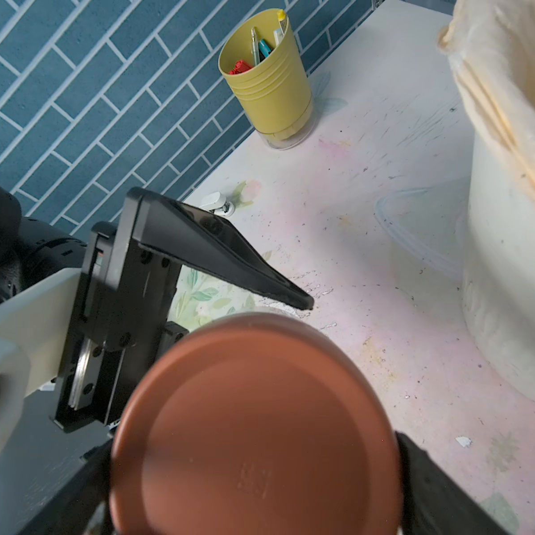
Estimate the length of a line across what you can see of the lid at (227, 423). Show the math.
Physical span: about 7.0 cm
Opposite edges: (121, 423), (390, 423)
Apparent span = 390 - 121 = 269 px
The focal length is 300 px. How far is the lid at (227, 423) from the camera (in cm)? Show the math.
Distance = focal length * physical span / apparent span = 300 * 7.0 / 269 = 7.8 cm
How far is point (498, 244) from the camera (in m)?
0.151
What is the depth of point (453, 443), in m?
0.313
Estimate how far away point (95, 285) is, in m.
0.142
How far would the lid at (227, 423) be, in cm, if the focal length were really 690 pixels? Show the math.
Distance = focal length * physical span / apparent span = 690 * 7.0 / 269 = 18.0 cm
